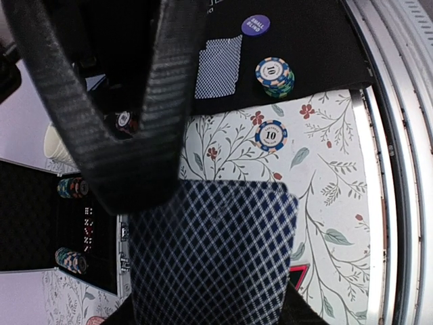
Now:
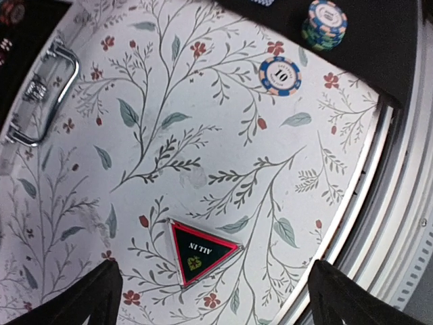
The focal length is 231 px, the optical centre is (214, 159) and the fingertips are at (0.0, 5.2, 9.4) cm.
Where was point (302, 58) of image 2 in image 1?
[277, 112]
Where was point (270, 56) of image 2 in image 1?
[257, 127]
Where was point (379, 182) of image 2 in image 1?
[396, 148]
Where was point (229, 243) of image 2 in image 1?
[299, 267]
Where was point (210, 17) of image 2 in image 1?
[206, 126]
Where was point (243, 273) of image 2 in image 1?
[322, 284]
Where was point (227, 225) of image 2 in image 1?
[292, 255]
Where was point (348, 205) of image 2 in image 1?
[382, 185]
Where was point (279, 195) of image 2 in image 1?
[316, 215]
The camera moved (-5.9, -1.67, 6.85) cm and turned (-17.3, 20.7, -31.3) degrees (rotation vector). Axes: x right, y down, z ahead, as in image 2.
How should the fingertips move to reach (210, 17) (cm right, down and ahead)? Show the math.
In image 1: (206, 126)
Lens distortion: noticeable, but triangulation still works here
Without the rotation = (206, 126) rotated by (17.3, -20.7, 31.3) degrees = (160, 23)
Disparity in x = 160 − 210 = -50 px
Pixels from centre = 160 − 214 = -54 px
Depth = (focal length × move right − pixels from centre × move ahead) ÷ disparity = (231 × (-5.9) − (-54) × 6.85) ÷ (-50) = (-1362.9 − (-369.9)) ÷ (-50) = -993 ÷ (-50) = 19.9 cm
Right of the camera ≈ -0.4 cm
Down from the camera ≈ -14.1 cm
Offset = (right, down, depth) − fingertips = (-0.4, -14.1, 19.9) − (0.0, 5.2, 9.4) = (-0.4, -19.3, 10.5) cm
If I closed now, would that point be between the fingertips? no
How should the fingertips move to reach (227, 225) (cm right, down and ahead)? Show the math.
In image 1: (292, 255)
Lens distortion: noticeable, but triangulation still works here
Without the rotation = (292, 255) rotated by (17.3, -20.7, 31.3) degrees = (170, 184)
Disparity in x = 170 − 227 = -57 px
Pixels from centre = 170 − 214 = -44 px
Depth = (focal length × move right − pixels from centre × move ahead) ÷ disparity = (231 × (-5.9) − (-44) × 6.85) ÷ (-57) = (-1362.9 − (-301.4)) ÷ (-57) = -1061.5 ÷ (-57) = 18.6 cm
Right of the camera = (x − centre x) × depth ÷ focal length = (227 − 214) × 18.6 ÷ 231 = 1.0 cm
Down from the camera = (y − centre y) × depth ÷ focal length = (225 − 159) × 18.6 ÷ 231 = 5.3 cm
Offset = (right, down, depth) − fingertips = (1.0, 5.3, 18.6) − (0.0, 5.2, 9.4) = (1.0, 0.1, 9.2) cm
If I closed now, would that point be between the fingertips? no
